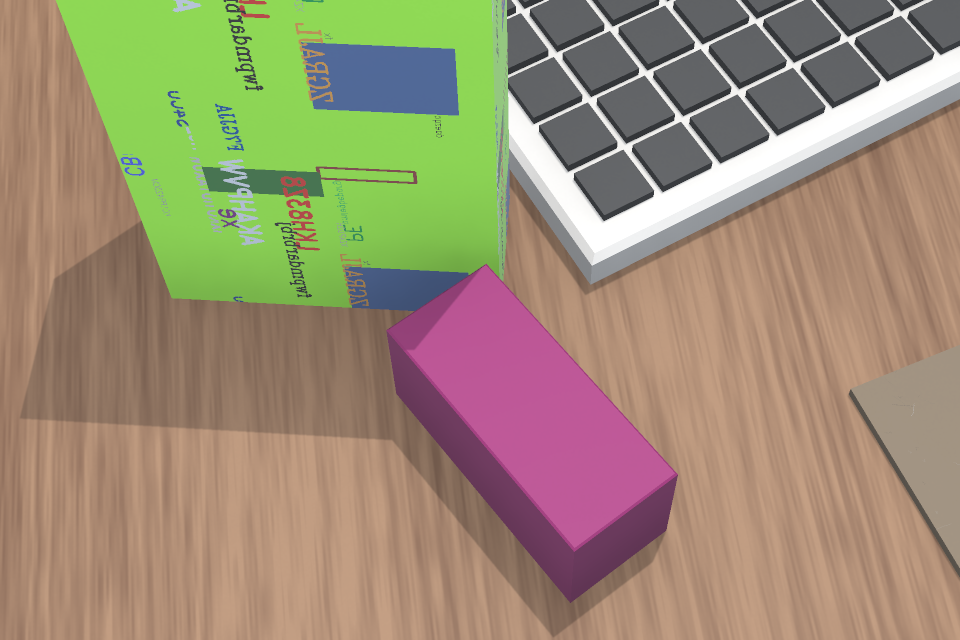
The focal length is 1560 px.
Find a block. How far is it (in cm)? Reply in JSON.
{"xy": [531, 431], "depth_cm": 37.1}
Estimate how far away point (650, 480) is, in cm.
36.4
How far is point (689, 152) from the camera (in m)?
0.433
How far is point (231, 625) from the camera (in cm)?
38.6
